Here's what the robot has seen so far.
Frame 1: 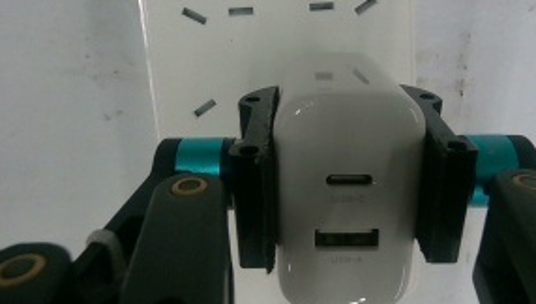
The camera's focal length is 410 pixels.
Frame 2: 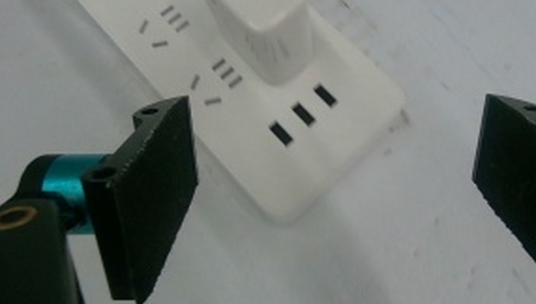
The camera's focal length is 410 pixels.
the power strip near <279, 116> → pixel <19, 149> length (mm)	143
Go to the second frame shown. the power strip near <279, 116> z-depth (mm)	188
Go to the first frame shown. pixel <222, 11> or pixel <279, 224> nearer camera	pixel <279, 224>
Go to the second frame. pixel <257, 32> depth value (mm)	155
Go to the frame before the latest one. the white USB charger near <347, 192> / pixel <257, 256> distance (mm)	23
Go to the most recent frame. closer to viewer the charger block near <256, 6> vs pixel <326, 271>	charger block near <256, 6>
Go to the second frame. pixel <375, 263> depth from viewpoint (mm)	194
